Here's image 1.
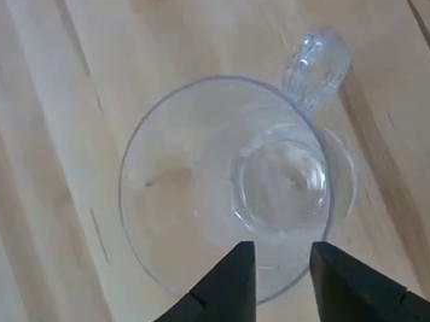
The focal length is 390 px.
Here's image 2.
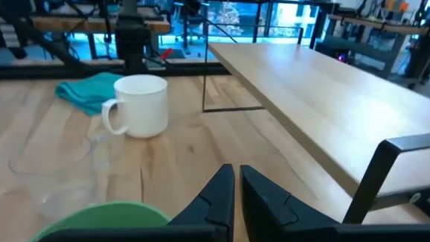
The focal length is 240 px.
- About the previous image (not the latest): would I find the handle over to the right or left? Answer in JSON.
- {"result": "right"}
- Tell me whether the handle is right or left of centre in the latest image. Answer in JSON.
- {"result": "left"}
